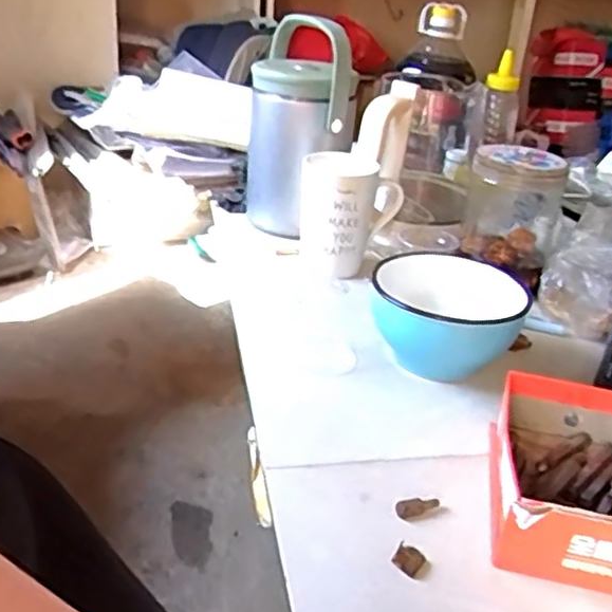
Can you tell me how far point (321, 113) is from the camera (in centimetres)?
79.4

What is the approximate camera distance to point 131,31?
2.10m

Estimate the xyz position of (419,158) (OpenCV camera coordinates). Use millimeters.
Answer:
(186, -243, 1115)

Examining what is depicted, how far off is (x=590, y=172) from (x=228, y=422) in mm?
713

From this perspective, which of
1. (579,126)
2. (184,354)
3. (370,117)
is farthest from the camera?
(579,126)

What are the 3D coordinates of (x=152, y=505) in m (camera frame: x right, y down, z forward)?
(-0.227, 0.296, 1.030)

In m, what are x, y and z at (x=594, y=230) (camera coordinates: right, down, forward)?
(0.332, -0.086, 0.777)

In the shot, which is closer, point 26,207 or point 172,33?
point 26,207

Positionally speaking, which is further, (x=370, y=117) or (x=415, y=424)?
(x=370, y=117)

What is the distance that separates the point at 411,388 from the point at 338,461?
0.398ft

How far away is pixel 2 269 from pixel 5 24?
60.1cm

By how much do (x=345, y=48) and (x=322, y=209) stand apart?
0.19 metres

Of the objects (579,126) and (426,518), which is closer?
(426,518)

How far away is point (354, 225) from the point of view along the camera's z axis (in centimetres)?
73.4

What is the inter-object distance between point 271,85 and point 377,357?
0.37 meters

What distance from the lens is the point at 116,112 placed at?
65.39 inches

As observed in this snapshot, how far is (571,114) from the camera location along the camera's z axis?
2502mm

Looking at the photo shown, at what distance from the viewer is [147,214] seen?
1.88 meters

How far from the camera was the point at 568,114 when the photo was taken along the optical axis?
2.51m

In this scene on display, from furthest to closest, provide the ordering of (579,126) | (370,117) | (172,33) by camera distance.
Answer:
1. (579,126)
2. (172,33)
3. (370,117)

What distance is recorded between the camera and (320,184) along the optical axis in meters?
0.73

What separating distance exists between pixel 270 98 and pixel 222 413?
616 millimetres

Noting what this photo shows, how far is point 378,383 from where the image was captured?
0.59m
